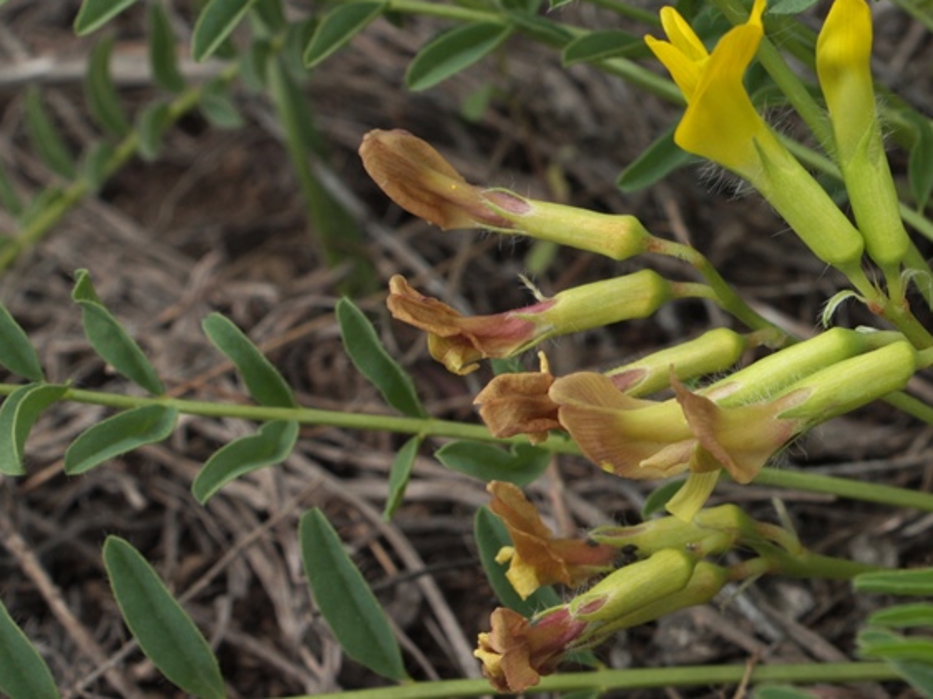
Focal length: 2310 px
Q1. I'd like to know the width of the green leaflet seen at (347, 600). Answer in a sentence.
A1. My estimate is 5 millimetres.

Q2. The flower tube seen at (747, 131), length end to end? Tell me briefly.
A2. Roughly 25 millimetres.

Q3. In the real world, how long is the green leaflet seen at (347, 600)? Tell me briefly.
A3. 17 millimetres.

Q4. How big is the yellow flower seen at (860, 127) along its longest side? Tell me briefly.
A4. 22 millimetres.

